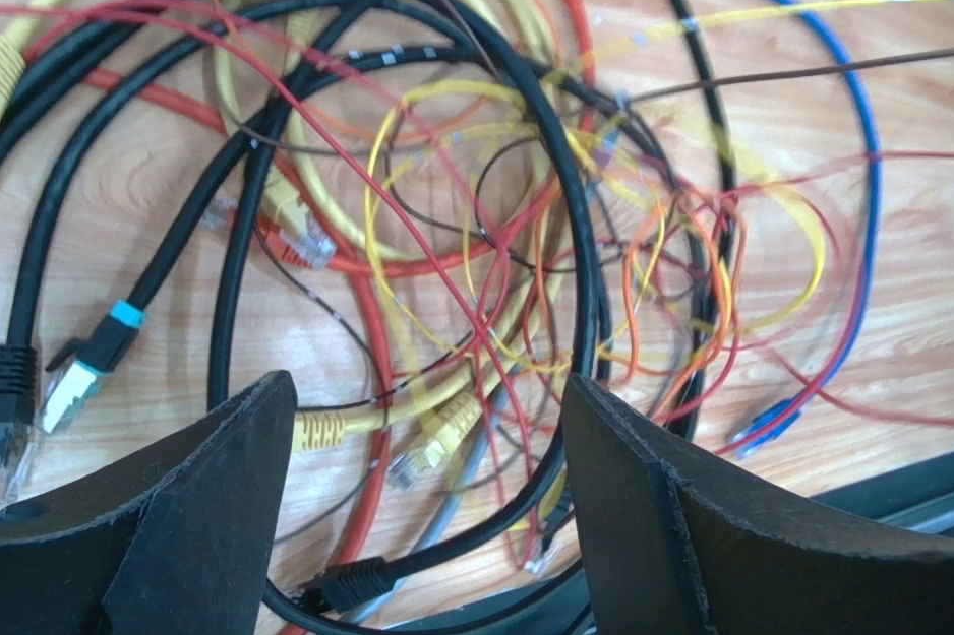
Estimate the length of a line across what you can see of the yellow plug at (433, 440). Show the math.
True span ≈ 4.5 cm
Opposite edges: (399, 487), (470, 391)
Apparent span = √((470 − 399)² + (487 − 391)²) = 119 px
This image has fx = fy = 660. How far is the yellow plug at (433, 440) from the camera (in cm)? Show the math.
Distance from the camera = focal length × true span / apparent span = 660 × 4.5 / 119 = 25.0 cm
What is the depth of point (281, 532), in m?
0.228
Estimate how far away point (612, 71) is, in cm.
31.2
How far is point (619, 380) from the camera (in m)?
0.303
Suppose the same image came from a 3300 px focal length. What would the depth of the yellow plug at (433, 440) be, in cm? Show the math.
Distance from the camera = focal length × true span / apparent span = 3300 × 4.5 / 119 = 124.8 cm
